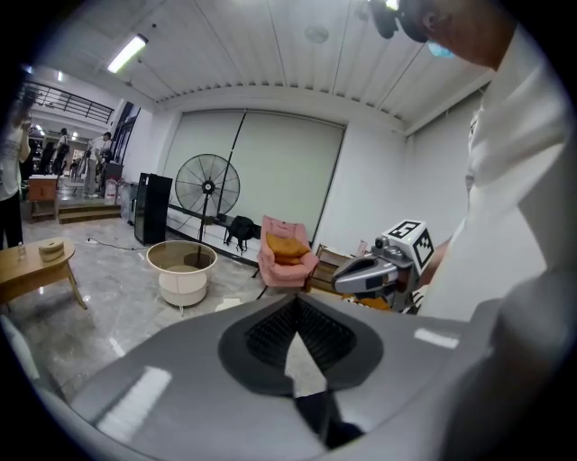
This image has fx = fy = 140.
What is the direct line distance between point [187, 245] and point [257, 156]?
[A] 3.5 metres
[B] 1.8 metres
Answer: [B] 1.8 metres
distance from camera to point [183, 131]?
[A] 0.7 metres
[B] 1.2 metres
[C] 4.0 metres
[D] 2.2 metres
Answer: [D] 2.2 metres
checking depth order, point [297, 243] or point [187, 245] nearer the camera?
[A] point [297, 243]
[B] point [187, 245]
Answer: [B] point [187, 245]
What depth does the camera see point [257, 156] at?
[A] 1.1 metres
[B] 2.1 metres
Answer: [B] 2.1 metres
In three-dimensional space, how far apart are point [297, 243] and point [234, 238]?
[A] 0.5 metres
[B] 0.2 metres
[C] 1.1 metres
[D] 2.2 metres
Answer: [C] 1.1 metres
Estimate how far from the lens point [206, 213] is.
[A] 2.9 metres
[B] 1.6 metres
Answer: [B] 1.6 metres
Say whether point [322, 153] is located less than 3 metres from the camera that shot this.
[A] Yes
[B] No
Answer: [A] Yes
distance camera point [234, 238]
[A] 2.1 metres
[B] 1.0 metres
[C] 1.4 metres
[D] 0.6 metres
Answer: [A] 2.1 metres
